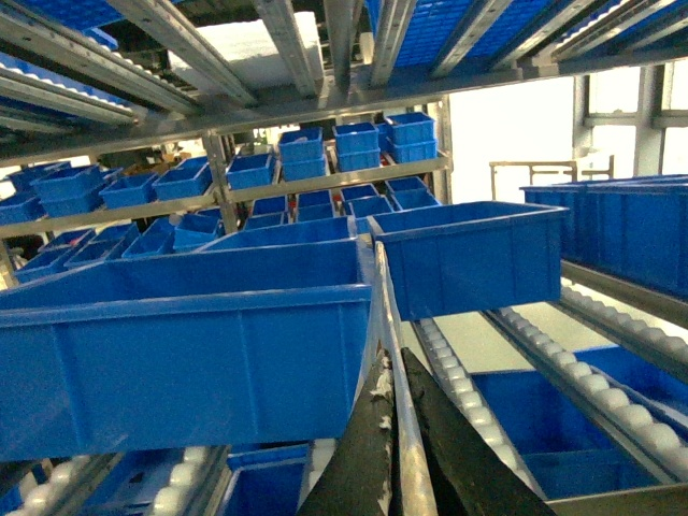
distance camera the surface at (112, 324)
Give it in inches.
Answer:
approx. 17.1 in
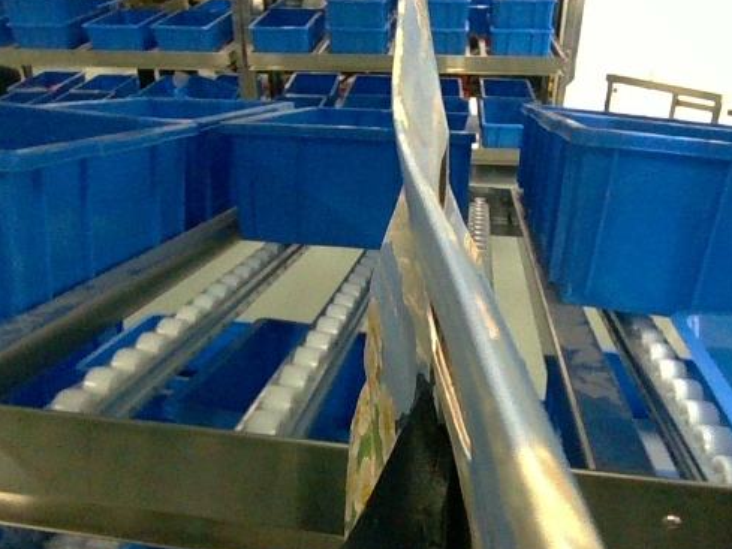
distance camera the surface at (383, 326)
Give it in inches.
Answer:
approx. 5.1 in
